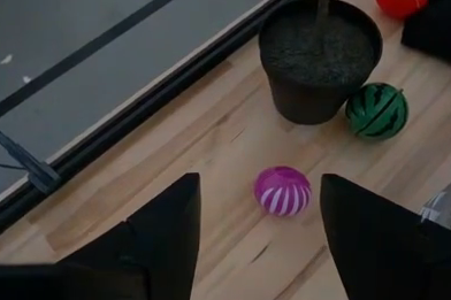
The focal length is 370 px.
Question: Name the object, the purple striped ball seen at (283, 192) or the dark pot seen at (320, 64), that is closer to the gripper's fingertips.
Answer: purple striped ball

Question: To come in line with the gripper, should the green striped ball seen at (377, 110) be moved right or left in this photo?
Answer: left

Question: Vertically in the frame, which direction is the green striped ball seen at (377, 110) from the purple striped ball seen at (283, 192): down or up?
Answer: up

